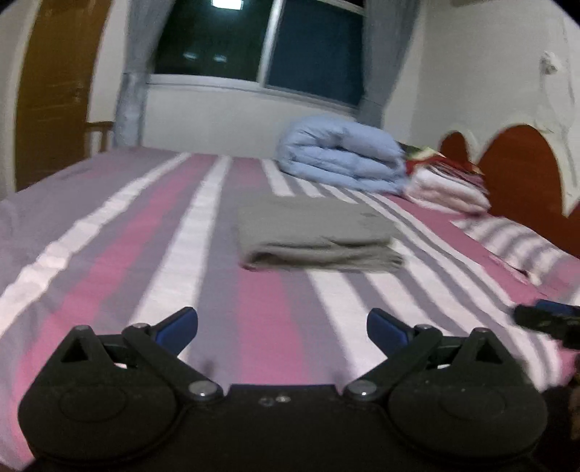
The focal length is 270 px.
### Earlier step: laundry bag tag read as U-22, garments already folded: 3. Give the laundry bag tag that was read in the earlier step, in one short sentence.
The laundry bag tag was U-22.

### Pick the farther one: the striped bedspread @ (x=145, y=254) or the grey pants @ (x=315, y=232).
The grey pants

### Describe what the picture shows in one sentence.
Two black gripper fingers are in front of a bed with a striped cover, on which lie a grey cloth item and some bundled bedding, with a curtained window behind.

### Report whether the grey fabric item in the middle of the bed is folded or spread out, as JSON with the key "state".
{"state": "folded"}

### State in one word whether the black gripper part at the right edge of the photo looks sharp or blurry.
Blurry

